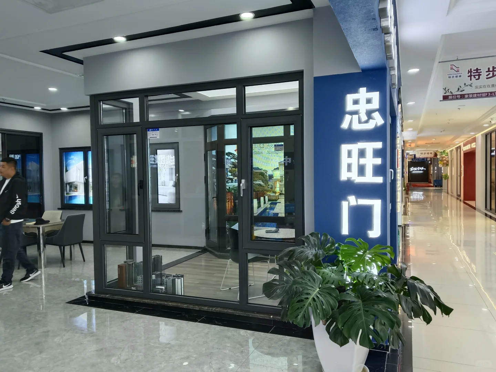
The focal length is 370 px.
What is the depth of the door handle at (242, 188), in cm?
389.3
